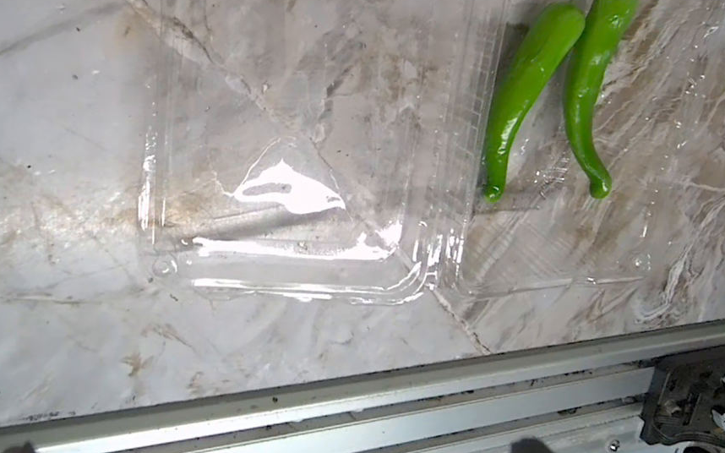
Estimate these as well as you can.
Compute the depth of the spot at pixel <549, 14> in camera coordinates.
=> About 29.4 centimetres
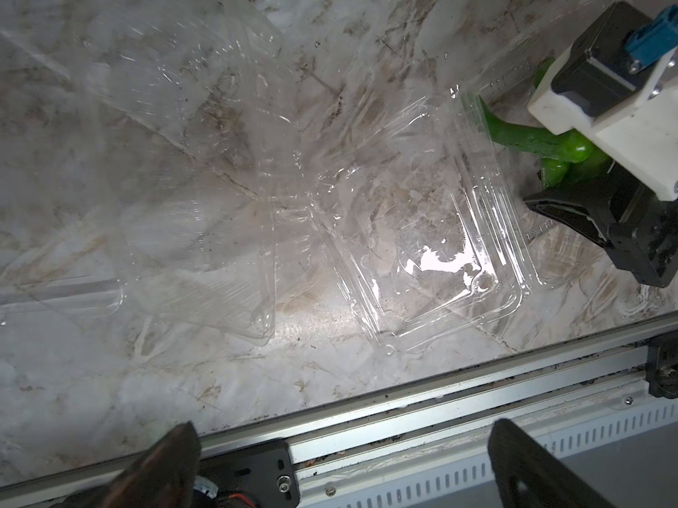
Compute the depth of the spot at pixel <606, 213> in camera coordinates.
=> About 18.9 centimetres
